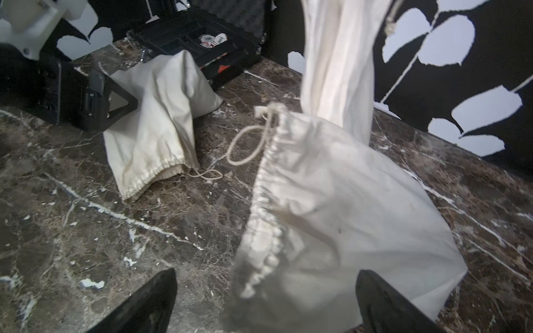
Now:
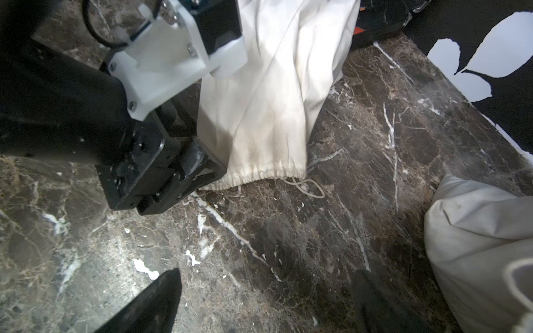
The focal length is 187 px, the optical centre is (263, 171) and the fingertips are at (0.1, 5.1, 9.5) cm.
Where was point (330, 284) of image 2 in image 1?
[241, 236]
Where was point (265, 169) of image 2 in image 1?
[157, 167]
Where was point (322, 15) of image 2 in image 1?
[166, 68]
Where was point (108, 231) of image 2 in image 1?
[56, 269]
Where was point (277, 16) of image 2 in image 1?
[141, 81]
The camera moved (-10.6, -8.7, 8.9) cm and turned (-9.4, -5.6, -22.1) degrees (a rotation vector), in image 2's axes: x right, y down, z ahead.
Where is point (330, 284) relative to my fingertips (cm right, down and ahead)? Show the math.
In image 1: (241, 236)
Lens distortion: small
With the camera's turn undone = (241, 236) rotated by (9.4, 5.6, 22.1) degrees = (243, 195)
Disparity in y = 195 - 284 = -89 px
Pixels from centre = 195 - 171 = 24 px
Depth = (focal length · move down - pixels from centre · move ahead) / disparity = (187 · (-8.7) - 24 · 8.9) / (-89) = (-1626.9 - 213.6) / (-89) = -1840.5 / (-89) = 20.7 cm
Right of the camera ≈ 7.4 cm
Down from the camera ≈ 11.7 cm
From the fingertips = (right, down, depth) - fingertips = (7.4, 11.7, 20.7) - (0.1, 5.1, 9.5) = (7.3, 6.6, 11.2) cm
Between the fingers? no
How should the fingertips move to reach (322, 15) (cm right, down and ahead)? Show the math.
In image 1: (166, 68)
Lens distortion: small
With the camera's turn undone = (166, 68) rotated by (9.4, 5.6, 22.1) degrees = (232, -1)
Disparity in x = 232 - 322 = -90 px
Pixels from centre = 232 - 263 = -31 px
Depth = (focal length · move right - pixels from centre · move ahead) / disparity = (187 · (-10.6) - (-31) · 8.9) / (-90) = (-1982.2 - (-275.9)) / (-90) = -1706.3 / (-90) = 19.0 cm
Right of the camera ≈ 5.9 cm
Down from the camera ≈ -14.8 cm
From the fingertips = (right, down, depth) - fingertips = (5.9, -14.8, 19.0) - (0.1, 5.1, 9.5) = (5.8, -19.9, 9.5) cm
Between the fingers? no
